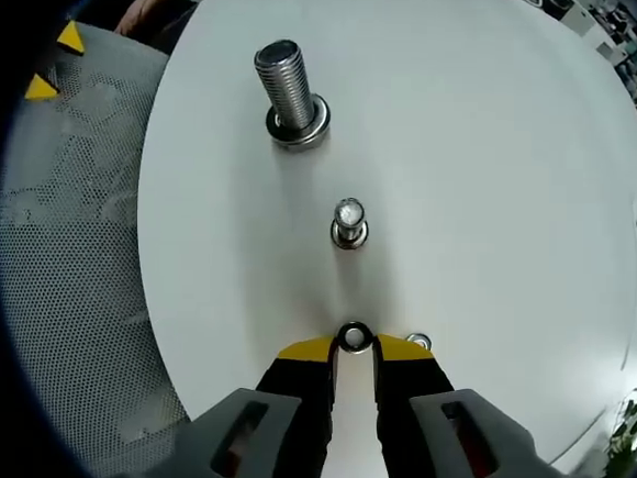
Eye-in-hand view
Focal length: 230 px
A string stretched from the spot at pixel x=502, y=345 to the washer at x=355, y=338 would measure 108 millimeters.
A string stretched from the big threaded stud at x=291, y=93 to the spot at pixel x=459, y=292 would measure 142 millimeters.
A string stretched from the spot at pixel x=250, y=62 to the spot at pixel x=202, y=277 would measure 177 millimeters.
